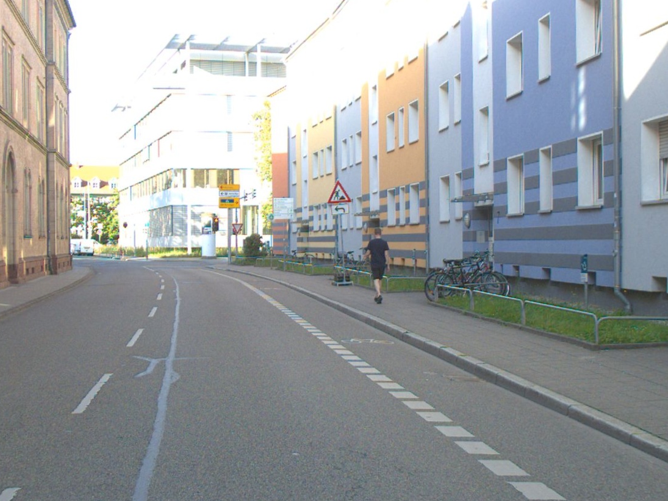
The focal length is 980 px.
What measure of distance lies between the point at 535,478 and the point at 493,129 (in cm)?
1976

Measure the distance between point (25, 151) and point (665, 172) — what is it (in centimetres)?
2935

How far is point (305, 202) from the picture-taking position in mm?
57286

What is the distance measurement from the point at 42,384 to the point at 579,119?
41.6 feet

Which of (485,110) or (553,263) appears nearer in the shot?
(553,263)

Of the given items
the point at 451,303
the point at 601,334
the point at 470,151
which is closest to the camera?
the point at 601,334

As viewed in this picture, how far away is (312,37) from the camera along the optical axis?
2139 inches

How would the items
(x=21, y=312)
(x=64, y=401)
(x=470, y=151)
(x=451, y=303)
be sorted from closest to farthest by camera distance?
(x=64, y=401) → (x=451, y=303) → (x=21, y=312) → (x=470, y=151)

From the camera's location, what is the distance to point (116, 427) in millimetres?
8489

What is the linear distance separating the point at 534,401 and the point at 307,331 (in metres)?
7.92

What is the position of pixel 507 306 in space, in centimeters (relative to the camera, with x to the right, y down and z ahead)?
(322, 99, 1852)

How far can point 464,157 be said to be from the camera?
28.8 m

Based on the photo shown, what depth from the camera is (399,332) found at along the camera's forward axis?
17.7 meters

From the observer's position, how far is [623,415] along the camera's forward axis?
9.13m

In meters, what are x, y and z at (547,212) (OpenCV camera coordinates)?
(4.69, -0.80, 22.01)

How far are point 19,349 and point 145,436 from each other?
8.20 metres

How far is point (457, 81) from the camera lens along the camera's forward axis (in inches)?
1168

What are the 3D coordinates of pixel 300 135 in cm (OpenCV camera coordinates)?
(-200, -648, 5812)

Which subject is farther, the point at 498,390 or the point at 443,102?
the point at 443,102

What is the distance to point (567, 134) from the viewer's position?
20.7 meters

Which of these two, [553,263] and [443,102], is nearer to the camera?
[553,263]

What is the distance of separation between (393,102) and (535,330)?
2279 cm

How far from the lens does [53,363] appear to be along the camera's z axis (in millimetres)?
13433
